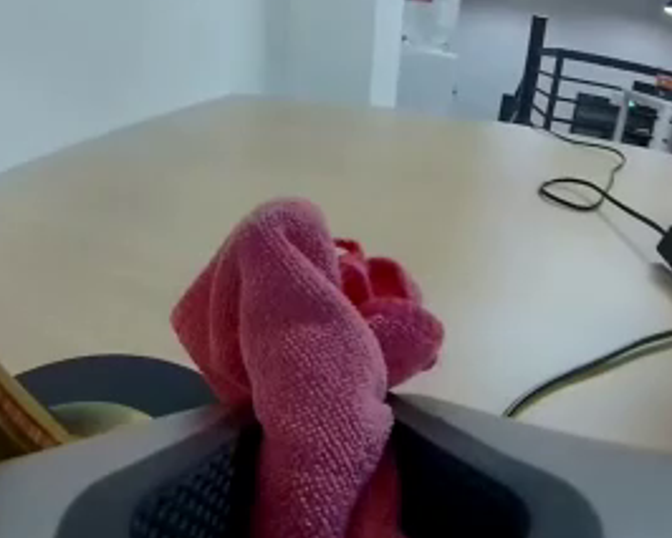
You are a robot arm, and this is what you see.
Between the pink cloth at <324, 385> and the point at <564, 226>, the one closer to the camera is the pink cloth at <324, 385>.
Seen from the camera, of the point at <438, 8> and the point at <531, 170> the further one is the point at <438, 8>.
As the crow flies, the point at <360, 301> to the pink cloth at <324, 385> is 2.9 centimeters.
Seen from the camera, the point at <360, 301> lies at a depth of 11.1 centimeters.
